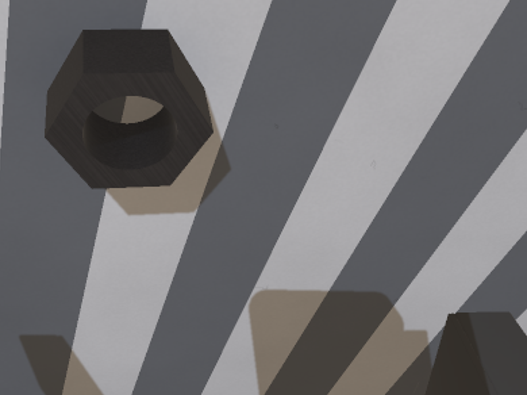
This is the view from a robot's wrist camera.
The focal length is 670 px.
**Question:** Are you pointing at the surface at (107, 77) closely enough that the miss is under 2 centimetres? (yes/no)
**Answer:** no

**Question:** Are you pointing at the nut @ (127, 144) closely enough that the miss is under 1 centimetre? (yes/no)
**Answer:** no

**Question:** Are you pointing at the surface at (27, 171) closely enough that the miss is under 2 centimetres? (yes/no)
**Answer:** no

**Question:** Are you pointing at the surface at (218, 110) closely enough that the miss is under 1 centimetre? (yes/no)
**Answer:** no

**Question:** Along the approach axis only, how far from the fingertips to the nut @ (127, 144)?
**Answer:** 3.4 centimetres

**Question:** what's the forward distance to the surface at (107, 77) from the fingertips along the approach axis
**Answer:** 2.2 centimetres

